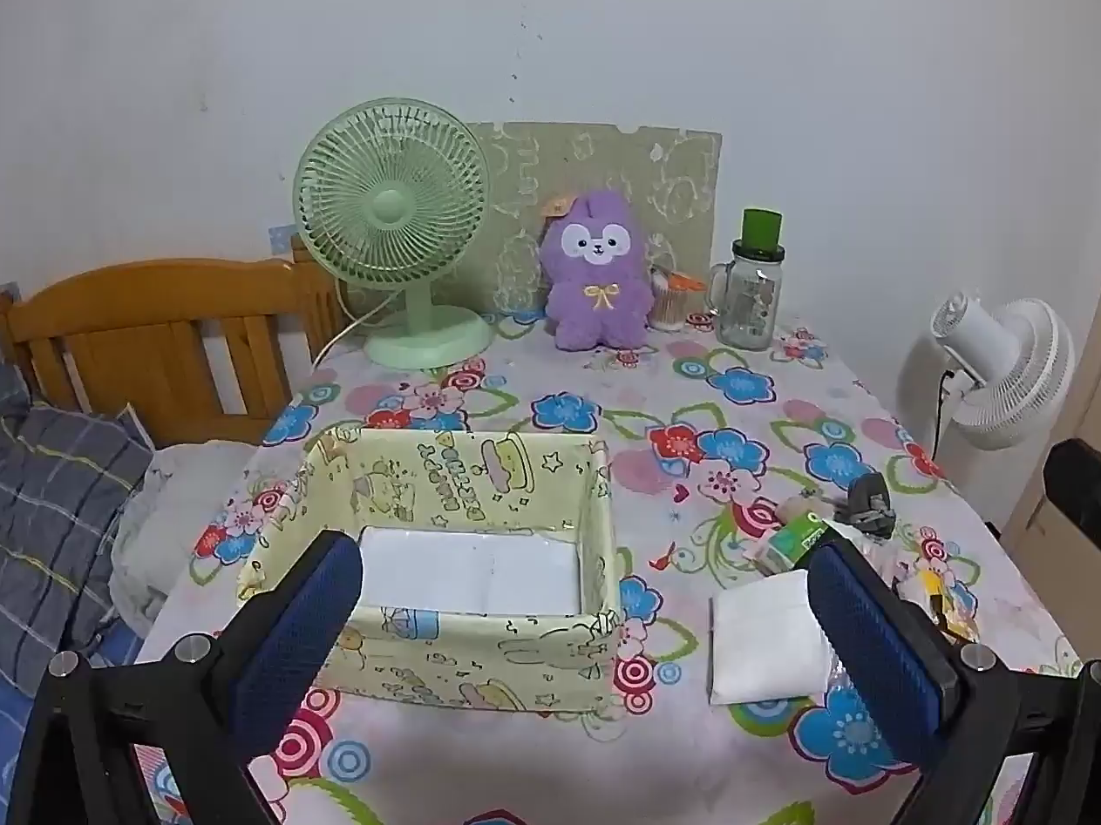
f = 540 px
If this photo were printed and then turned round through a half circle, which side would the green lid at pixel (758, 222) be on, left or right?
left
If the purple plush toy at pixel (594, 250) is going to bump into the green fan at pixel (395, 179) by moving sideways, it has to move which way in the picture, left or right?
left
To approach the green lid at pixel (758, 222), should a gripper at the image's centre head right or left in the picture?
right
Which way, rightward or leftward in the camera's view, must the green fan at pixel (395, 179) be slid to knock into the purple plush toy at pixel (594, 250)?
rightward
Suppose two grippers wait at opposite side edges of the image. Which one, left or right, has the shorter reach to the yellow patterned fabric box at pixel (361, 478)?
left
